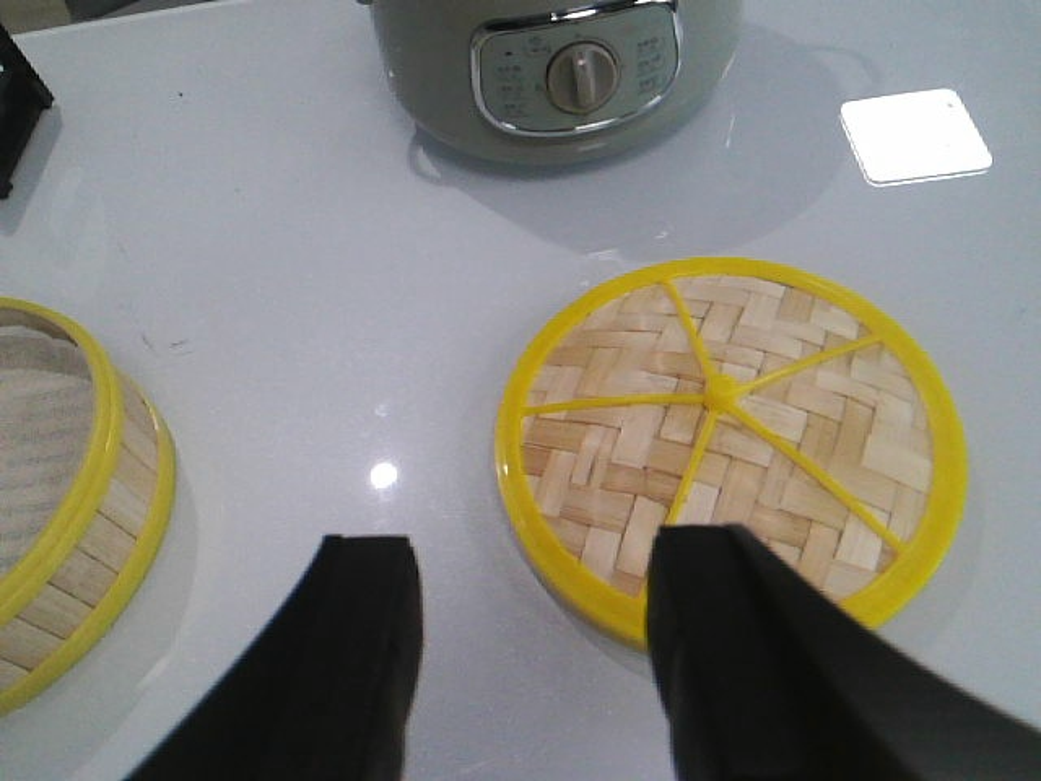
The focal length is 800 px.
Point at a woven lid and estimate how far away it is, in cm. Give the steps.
Position in the image: (732, 430)
Endpoints: (497, 468), (962, 426)
Apparent size = √((962 − 497)² + (468 − 426)²) = 467 px
Actual size ≈ 21.9 cm
Distance from the camera = focal length × actual size / apparent size = 800 × 21.9 / 467 = 37.5 cm
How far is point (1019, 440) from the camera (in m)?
0.391
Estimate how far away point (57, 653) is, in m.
0.372
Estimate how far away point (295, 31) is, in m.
0.685
